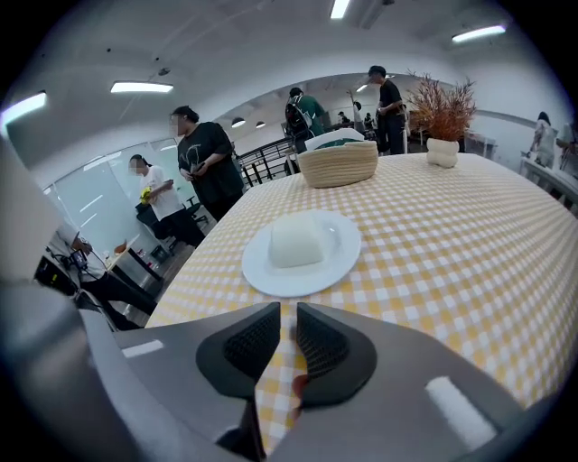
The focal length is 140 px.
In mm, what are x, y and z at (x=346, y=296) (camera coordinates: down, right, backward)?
(57, 51, -113)

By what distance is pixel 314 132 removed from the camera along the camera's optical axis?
4.950 ft

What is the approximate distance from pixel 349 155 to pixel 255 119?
4.763m

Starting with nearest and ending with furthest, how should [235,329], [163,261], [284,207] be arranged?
[235,329], [284,207], [163,261]

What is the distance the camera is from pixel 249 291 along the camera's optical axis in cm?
14.9

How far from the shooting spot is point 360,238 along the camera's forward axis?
0.162 metres

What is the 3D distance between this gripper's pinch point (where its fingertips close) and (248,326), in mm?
42

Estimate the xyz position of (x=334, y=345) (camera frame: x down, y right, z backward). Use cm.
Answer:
(6.1, 2.5, -6.1)

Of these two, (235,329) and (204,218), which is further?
(204,218)

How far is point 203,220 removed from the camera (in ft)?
9.285

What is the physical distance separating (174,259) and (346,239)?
109.72 inches

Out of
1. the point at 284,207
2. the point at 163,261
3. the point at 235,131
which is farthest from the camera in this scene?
the point at 235,131

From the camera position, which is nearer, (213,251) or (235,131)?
(213,251)

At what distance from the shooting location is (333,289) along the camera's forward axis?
0.122m

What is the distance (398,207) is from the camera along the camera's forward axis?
185 millimetres

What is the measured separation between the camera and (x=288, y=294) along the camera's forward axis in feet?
0.416

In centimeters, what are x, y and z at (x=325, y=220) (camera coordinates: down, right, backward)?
(-2.1, 5.5, -20.6)

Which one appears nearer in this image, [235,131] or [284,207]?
[284,207]

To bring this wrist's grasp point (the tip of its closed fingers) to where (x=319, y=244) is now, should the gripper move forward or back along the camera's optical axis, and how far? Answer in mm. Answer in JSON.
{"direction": "forward", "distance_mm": 46}

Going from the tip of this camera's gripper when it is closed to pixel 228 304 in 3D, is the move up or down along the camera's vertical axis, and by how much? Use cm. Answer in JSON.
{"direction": "down", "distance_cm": 2.9}

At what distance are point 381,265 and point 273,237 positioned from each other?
121 millimetres

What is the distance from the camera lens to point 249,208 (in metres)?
0.369

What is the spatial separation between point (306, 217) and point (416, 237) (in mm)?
141

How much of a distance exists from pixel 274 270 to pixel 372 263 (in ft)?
0.367

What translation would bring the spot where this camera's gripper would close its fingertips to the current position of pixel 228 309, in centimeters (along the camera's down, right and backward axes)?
(3.1, -6.2, -2.8)

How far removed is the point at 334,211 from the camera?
0.751ft

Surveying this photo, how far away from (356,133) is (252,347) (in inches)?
16.70
